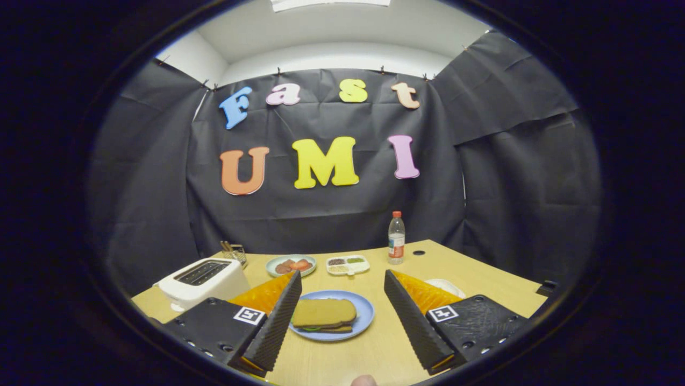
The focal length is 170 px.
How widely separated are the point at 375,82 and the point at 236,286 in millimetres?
1429

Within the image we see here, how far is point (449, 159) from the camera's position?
3.153ft

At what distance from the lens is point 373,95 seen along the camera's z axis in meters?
0.987

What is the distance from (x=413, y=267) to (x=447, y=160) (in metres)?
0.814

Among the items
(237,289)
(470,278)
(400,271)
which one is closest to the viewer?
(237,289)

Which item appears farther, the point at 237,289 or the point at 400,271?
the point at 400,271

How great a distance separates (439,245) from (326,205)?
2.155 ft

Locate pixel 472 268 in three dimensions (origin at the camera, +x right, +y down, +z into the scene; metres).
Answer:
(0.452, 0.299, 0.416)

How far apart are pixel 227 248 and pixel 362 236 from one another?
697 mm

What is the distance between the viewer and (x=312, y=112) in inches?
37.55

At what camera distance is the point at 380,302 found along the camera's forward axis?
0.349m

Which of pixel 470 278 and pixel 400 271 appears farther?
pixel 400 271

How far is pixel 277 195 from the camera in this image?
907 mm

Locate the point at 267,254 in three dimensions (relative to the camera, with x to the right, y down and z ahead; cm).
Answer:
(-42.9, 39.5, 86.0)

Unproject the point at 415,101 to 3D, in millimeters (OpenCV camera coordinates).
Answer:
(510, -753, 985)

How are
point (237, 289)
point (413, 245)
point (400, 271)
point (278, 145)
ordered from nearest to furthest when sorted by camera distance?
point (237, 289) → point (400, 271) → point (413, 245) → point (278, 145)

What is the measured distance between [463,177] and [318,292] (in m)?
1.129

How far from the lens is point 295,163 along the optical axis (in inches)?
36.88

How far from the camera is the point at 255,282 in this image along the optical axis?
0.462m

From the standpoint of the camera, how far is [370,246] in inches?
37.28

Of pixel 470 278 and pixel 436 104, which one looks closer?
pixel 470 278

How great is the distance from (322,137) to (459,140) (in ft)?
2.960

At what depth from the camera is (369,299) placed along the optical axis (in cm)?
37.5
